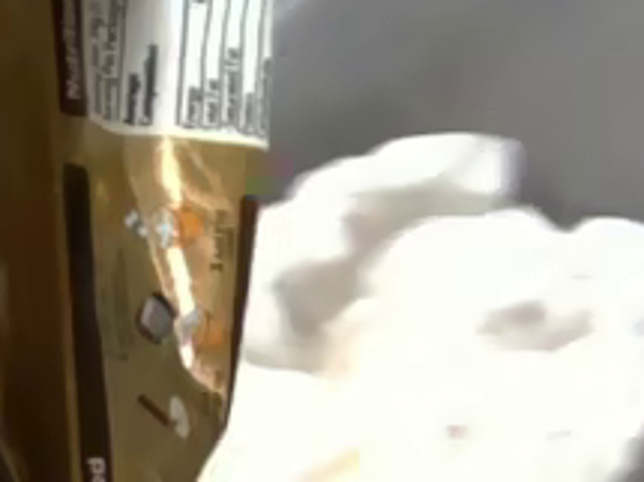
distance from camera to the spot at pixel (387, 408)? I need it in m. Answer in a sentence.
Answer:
The spot at pixel (387, 408) sits about 0.198 meters away.
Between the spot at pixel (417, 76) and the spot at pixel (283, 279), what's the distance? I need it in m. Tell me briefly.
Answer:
Best guess: 0.054 meters.
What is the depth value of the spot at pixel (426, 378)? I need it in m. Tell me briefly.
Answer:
0.201 meters, roughly.
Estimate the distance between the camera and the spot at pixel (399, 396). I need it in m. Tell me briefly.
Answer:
Maybe 0.199 meters.
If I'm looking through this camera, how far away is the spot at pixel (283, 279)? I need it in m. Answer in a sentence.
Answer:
It's roughly 0.216 meters from the lens.
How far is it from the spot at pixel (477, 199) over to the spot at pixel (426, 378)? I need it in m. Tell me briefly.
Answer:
approx 0.043 meters
